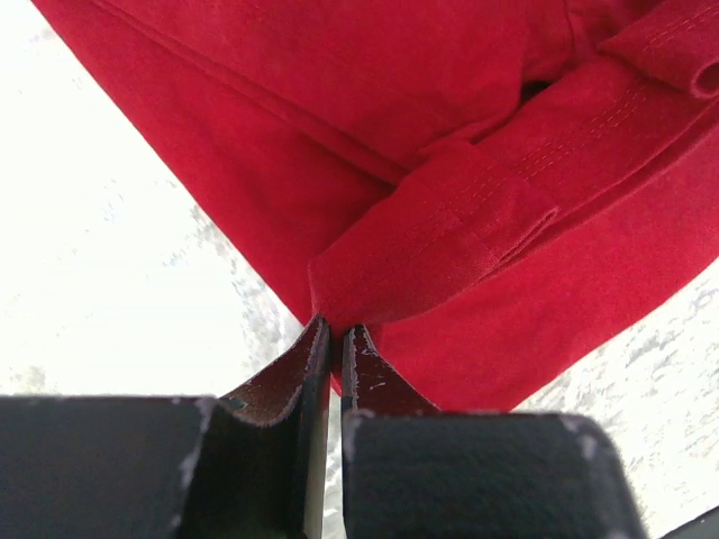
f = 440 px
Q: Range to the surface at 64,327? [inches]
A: 7.6
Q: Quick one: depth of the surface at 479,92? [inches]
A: 7.2
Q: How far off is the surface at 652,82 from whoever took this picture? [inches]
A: 6.2
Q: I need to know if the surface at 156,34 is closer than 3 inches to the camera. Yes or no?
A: No.
